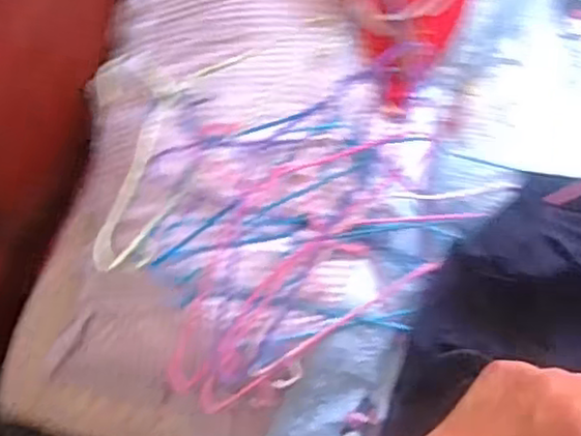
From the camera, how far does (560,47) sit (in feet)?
3.027

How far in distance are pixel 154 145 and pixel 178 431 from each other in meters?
0.347

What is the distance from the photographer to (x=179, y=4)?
0.906 metres

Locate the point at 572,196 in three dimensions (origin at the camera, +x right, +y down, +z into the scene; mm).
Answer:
(356, -26, 860)

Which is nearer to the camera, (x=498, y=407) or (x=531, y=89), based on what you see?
(x=498, y=407)

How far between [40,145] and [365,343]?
46.1 cm

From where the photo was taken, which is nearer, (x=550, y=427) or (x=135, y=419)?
(x=550, y=427)

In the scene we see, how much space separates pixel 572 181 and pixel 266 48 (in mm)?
426

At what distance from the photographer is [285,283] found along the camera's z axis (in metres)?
0.808

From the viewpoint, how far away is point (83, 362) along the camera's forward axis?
0.890m

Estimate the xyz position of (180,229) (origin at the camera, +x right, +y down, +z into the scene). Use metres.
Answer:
(-0.121, 0.011, 0.820)

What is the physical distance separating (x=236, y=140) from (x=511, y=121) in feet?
1.161

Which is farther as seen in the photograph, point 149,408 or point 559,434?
point 149,408

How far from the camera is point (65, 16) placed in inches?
34.40

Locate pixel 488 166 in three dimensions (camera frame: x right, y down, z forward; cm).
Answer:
(24.9, -6.5, 86.7)

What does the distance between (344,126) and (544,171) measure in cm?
26.7

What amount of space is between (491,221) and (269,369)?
31.0 cm

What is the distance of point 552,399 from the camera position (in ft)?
1.351

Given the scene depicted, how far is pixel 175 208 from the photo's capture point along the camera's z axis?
0.844m

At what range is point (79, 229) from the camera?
93.1 centimetres

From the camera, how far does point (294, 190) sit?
32.71 inches
